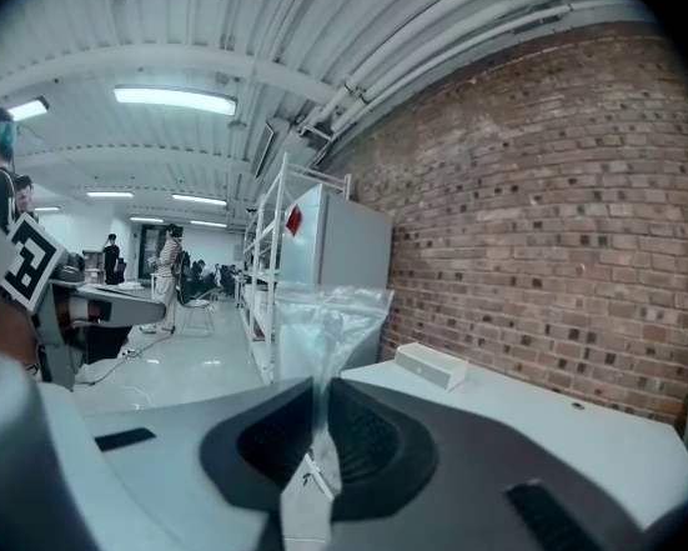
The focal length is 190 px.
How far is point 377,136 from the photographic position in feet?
4.812

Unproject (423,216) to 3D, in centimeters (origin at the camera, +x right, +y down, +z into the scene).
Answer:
(48.8, -35.9, 108.6)

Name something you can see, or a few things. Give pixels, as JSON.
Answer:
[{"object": "bag", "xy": [327, 327]}]

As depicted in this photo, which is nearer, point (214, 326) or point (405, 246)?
point (405, 246)

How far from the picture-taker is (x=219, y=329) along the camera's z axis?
2706 mm

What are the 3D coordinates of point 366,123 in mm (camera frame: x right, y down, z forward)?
(246, -1519, 1592)

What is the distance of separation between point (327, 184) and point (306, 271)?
1008 mm

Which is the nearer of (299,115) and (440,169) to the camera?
(440,169)

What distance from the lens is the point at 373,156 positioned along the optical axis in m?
1.490

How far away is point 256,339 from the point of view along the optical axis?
2097 mm

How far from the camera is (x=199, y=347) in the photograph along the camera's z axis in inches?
76.51

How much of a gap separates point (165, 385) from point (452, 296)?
2.355 m

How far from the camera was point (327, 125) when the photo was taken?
1636 mm

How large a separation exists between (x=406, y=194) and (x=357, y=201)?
54.4 cm

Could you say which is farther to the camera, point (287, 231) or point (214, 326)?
point (214, 326)

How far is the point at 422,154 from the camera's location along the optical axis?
109.3cm

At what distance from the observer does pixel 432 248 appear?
102.5 cm

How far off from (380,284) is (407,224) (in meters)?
0.432
